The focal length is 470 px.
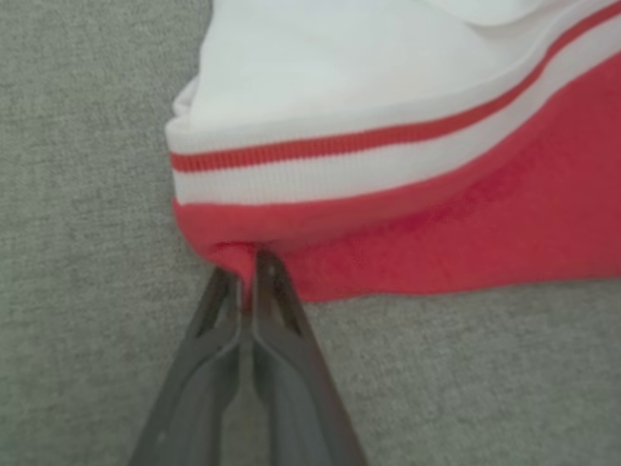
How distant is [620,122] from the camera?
0.123 meters

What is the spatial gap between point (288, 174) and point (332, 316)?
1.37 inches

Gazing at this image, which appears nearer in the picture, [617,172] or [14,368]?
[14,368]

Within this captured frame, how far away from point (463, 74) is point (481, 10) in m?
0.020

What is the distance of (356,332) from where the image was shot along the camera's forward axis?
0.331 ft

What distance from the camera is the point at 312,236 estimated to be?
9.4 cm

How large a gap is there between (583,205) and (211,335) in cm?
9.0

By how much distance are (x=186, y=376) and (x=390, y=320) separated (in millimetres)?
50

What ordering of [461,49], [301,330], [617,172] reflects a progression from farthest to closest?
1. [617,172]
2. [461,49]
3. [301,330]

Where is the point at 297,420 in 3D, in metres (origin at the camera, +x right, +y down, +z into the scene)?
(-0.002, 0.026, 0.065)

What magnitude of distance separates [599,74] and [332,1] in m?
0.064

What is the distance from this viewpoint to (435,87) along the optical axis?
93 millimetres

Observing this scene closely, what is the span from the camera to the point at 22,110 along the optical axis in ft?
0.337

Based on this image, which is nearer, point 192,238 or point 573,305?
point 192,238

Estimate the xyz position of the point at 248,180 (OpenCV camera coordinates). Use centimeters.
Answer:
(-1.1, -0.9, 8.2)

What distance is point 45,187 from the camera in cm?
9.7

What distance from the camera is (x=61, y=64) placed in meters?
0.109

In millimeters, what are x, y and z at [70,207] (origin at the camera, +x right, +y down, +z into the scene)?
(-53, -6, 97)

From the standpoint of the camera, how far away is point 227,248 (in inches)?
3.45

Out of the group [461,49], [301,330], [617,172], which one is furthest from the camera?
[617,172]

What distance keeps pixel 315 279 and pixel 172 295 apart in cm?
3.0

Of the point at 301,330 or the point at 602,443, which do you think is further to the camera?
the point at 602,443

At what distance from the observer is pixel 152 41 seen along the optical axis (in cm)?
11.6
